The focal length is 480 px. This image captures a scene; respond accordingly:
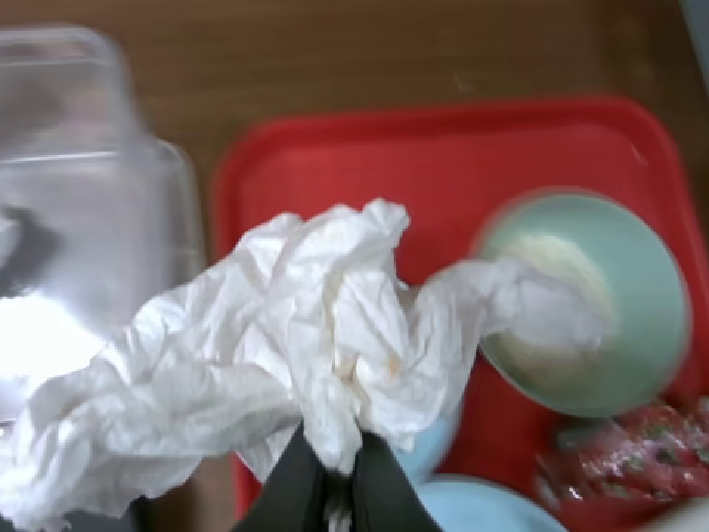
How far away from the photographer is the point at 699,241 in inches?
12.06

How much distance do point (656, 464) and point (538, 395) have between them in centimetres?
9.4

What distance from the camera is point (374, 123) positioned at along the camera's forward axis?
31.1 centimetres

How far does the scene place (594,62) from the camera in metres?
0.347

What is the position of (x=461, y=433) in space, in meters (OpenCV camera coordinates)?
(0.064, 0.100, 0.286)

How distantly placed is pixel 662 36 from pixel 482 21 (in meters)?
0.136

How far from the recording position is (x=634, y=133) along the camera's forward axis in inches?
12.97

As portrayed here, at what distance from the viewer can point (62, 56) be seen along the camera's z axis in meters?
0.212

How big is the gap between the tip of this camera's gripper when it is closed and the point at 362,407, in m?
0.013

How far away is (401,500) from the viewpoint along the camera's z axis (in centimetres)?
6.1

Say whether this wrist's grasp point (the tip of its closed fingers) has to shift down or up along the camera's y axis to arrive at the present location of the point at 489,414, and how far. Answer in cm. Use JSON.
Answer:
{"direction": "down", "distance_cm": 5.5}

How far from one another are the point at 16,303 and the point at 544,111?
0.357 metres

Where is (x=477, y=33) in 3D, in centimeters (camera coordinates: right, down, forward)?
(8.8, -16.7, 34.5)

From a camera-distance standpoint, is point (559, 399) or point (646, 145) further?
point (646, 145)

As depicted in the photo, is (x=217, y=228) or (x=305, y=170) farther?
(x=305, y=170)

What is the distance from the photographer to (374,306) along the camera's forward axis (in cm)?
9.9

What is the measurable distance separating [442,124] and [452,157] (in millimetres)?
22

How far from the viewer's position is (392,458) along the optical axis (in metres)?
0.073

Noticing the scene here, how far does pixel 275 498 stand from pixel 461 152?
0.960ft

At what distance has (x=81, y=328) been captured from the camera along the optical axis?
0.921 feet

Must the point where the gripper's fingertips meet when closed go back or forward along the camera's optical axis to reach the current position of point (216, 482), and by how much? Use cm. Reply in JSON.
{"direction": "forward", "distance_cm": 17.8}

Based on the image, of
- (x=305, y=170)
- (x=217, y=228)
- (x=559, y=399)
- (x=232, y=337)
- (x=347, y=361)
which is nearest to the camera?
(x=347, y=361)

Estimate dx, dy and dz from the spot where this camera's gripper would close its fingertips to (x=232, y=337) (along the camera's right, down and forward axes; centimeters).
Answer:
(-2.9, -1.5, 2.9)

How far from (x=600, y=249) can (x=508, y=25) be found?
176 mm

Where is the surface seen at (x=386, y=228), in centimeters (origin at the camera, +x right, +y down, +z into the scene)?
(0.7, -0.9, 11.1)

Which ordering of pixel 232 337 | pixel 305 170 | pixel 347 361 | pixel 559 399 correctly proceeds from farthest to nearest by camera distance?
pixel 305 170 > pixel 559 399 > pixel 232 337 > pixel 347 361

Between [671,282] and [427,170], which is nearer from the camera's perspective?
[671,282]
